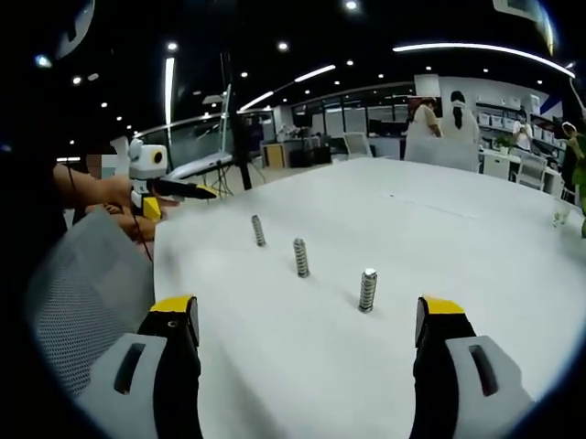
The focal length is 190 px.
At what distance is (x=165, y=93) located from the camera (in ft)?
10.68

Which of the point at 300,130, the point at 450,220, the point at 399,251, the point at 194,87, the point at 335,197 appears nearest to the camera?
the point at 399,251

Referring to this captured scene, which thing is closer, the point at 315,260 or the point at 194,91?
the point at 315,260

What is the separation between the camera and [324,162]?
532.4 centimetres

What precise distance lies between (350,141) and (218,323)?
2.75 meters

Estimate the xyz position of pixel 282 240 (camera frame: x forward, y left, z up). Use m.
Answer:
(0.369, 0.035, -0.046)

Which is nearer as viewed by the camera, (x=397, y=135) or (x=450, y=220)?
(x=450, y=220)

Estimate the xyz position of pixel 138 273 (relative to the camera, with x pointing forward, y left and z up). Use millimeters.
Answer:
(258, 305, -109)

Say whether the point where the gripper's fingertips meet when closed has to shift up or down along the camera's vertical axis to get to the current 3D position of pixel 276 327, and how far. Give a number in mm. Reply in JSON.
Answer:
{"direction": "down", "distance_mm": 62}

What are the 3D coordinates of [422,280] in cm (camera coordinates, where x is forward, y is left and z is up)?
(21.5, -16.4, -8.7)

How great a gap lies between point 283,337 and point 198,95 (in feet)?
18.88

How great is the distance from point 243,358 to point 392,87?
5979 mm

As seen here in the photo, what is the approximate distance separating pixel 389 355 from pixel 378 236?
23.0 centimetres

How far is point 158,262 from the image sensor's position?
328 millimetres

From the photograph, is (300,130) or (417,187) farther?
(300,130)

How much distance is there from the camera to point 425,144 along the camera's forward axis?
949 mm

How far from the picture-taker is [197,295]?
241 mm

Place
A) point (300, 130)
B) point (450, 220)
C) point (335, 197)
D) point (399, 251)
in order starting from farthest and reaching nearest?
point (300, 130) → point (335, 197) → point (450, 220) → point (399, 251)

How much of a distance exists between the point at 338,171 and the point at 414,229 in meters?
0.60

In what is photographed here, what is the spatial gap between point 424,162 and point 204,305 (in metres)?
1.25

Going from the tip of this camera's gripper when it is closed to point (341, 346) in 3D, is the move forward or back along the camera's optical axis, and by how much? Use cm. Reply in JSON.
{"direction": "forward", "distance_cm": 3.2}

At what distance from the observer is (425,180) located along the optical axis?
2.069 feet

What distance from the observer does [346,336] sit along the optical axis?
0.549 ft

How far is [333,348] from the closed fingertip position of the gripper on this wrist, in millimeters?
80

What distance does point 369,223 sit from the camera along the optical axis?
1.262ft

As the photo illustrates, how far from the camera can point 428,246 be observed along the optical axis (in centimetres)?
27.8

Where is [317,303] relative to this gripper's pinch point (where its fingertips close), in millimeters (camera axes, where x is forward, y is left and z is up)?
(92, -16, -43)
